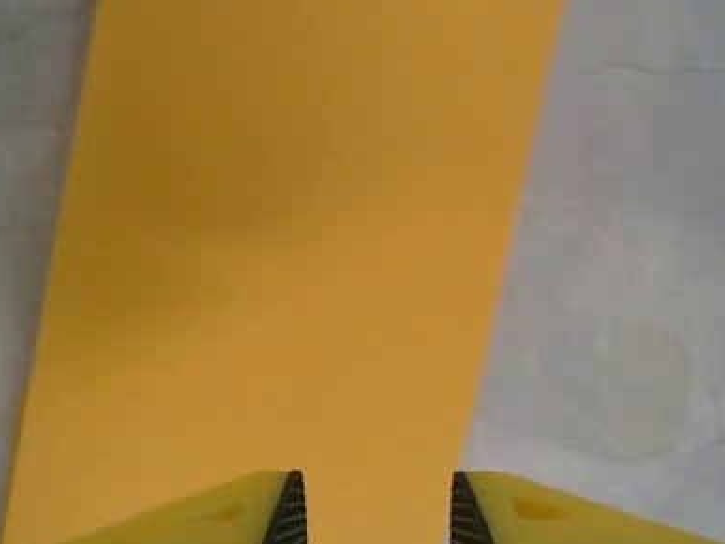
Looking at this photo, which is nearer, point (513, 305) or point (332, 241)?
point (332, 241)

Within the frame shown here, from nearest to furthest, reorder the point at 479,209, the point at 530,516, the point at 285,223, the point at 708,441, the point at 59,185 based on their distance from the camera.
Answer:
the point at 530,516
the point at 59,185
the point at 285,223
the point at 479,209
the point at 708,441

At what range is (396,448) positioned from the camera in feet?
0.54

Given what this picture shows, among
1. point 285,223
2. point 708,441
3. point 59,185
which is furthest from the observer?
point 708,441

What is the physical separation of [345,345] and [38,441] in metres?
0.06

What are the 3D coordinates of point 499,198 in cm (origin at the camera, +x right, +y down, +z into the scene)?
(3.0, -1.6, 16.1)

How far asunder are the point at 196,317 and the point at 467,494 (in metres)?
0.07

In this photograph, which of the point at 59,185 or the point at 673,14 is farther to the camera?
the point at 673,14

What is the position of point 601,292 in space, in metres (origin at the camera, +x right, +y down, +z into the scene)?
(0.060, 0.005, 0.185)

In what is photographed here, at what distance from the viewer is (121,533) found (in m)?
0.07

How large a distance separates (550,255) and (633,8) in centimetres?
6.0

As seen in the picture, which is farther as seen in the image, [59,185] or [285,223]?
[285,223]

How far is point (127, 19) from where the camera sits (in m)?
0.12

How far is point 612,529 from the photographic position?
73mm

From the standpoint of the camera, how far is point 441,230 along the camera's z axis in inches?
6.15

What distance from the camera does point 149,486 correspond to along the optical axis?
13.9cm

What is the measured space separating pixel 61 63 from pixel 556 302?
0.12m

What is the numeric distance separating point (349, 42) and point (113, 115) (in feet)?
0.15

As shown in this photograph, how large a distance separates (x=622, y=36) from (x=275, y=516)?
0.453ft

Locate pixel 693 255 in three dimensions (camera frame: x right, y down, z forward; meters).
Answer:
(0.090, -0.005, 0.200)

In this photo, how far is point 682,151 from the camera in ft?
0.61

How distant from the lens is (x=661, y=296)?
197mm

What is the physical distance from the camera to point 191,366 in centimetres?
13.6
